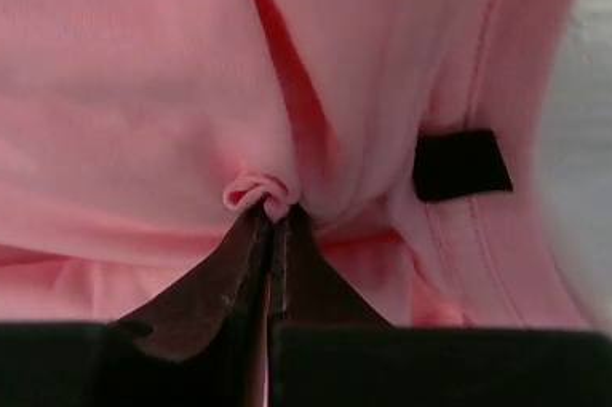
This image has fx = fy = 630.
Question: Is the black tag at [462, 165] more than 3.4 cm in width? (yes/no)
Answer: No

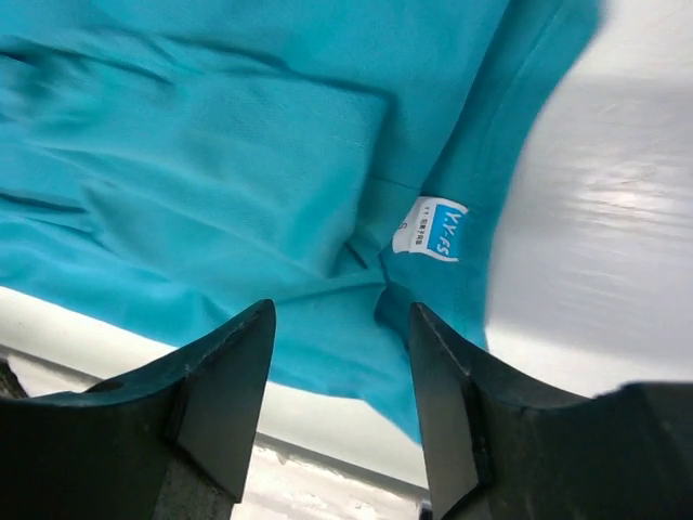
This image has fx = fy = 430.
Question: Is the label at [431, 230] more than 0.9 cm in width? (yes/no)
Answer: Yes

